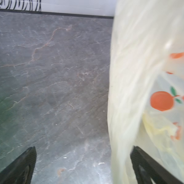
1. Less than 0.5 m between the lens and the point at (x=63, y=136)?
Yep.
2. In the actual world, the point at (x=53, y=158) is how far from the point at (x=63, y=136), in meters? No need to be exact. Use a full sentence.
The estimated distance from the point at (x=63, y=136) to the point at (x=53, y=158) is 0.05 m.
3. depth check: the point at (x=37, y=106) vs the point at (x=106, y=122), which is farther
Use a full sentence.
Of the point at (x=37, y=106) and the point at (x=106, y=122), the more distant from the viewpoint is the point at (x=106, y=122).
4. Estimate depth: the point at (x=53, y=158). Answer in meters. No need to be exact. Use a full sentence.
In camera coordinates, the point at (x=53, y=158) has a depth of 0.22 m.
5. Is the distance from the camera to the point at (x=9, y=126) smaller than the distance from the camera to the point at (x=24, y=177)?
Nope.
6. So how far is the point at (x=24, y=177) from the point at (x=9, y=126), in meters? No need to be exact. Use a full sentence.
The 3D distance between the point at (x=24, y=177) and the point at (x=9, y=126) comes to 0.18 m.
